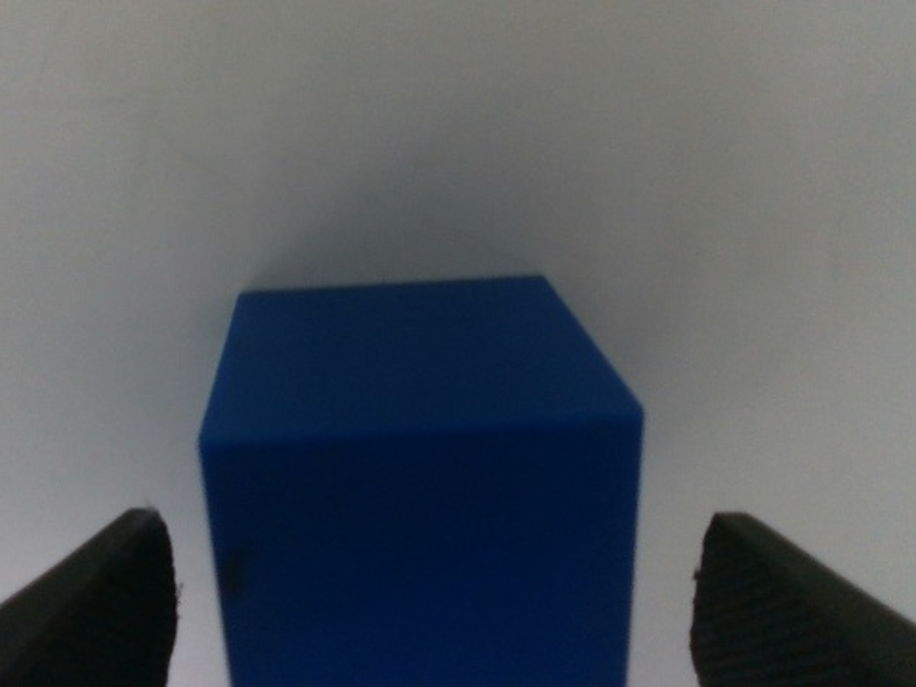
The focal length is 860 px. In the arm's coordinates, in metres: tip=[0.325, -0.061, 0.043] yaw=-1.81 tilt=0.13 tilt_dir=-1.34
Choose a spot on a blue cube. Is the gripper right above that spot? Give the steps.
Blue cube: pixel (420, 439)
Going straight down, the gripper lands at: (431, 580)
Offset right in the image ≈ -0.005 m
Offset up in the image ≈ 0.029 m
Image right, in the arm's axes = (cos(yaw), sin(yaw)) = (cos(-1.81), sin(-1.81)) = (-0.237, -0.972)
Image up, in the arm's axes = (-sin(yaw), cos(yaw)) = (0.972, -0.237)
Move = offset right × image right + offset up × image up = -0.005 × (-0.237, -0.972) + 0.029 × (0.972, -0.237) = (0.029, -0.002) m
Target = tip + move = (0.325, -0.061) + (0.029, -0.002) = (0.354, -0.063) m
Distance to move = √(0.029² + (-0.002)²) = 0.029 m
Lined up (within 0.02 m)? 0.029 ≥ 0.02, so no
